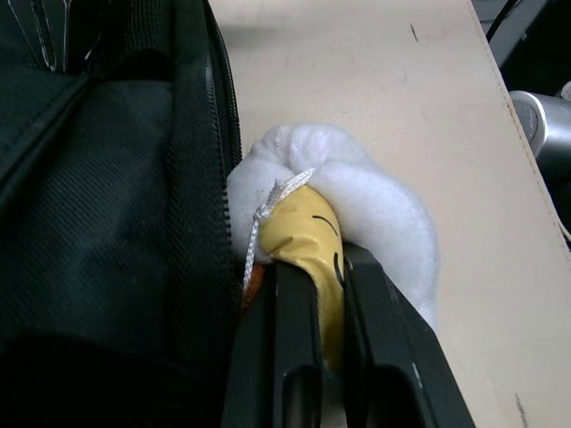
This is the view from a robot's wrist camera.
Prompt: which is nearer, the point at (x=98, y=243) or the point at (x=156, y=41)
Response: The point at (x=98, y=243).

Prompt: does the point at (x=419, y=19) sit closer to the lens than the point at (x=314, y=210) does
True or false?
Response: False.

Prompt: What's the depth of the point at (x=311, y=78) in this frame in centimetres?
Response: 15.4 cm.

Prompt: From this vantage point, how far off is the point at (x=473, y=129) in centimetres?
Response: 13.8 cm.

